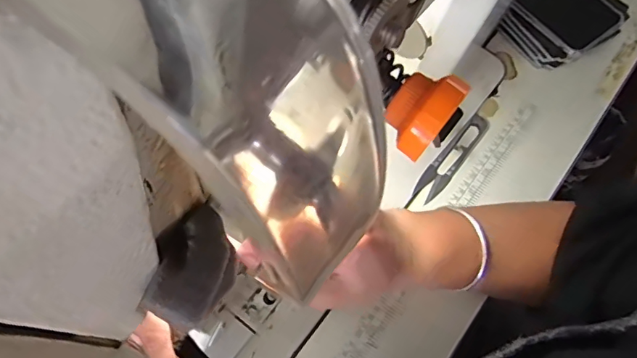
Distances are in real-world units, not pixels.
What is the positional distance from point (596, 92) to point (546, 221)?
0.250 meters

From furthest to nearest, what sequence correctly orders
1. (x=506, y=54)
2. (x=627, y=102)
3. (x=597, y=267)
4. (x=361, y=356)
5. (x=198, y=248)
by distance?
(x=627, y=102) → (x=506, y=54) → (x=361, y=356) → (x=597, y=267) → (x=198, y=248)

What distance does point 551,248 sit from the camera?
0.358 metres

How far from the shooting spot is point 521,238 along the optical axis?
36.2 centimetres

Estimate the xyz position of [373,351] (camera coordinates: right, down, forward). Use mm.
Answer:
(49, 153, 439)

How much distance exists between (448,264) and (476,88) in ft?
0.891

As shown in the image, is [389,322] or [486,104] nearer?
[389,322]

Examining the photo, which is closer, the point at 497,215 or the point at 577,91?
the point at 497,215

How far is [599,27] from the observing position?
21.42 inches

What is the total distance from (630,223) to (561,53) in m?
0.253

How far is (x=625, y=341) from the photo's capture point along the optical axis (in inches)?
10.88

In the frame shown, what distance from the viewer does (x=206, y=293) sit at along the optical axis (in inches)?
5.16

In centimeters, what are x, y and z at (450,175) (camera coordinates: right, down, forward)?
(13.7, -0.4, 51.0)

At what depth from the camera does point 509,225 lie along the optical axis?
0.371 metres

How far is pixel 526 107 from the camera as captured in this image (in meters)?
0.542

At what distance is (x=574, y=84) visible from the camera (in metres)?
0.555

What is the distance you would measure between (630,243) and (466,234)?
11.3 cm

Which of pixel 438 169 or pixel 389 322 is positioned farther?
pixel 438 169

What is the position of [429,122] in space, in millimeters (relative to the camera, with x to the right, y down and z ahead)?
(26, -13, 118)

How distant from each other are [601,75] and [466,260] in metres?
0.349

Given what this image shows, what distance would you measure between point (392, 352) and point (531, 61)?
362 millimetres

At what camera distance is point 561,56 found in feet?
1.767

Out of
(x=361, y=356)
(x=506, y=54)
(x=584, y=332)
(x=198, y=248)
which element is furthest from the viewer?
(x=506, y=54)
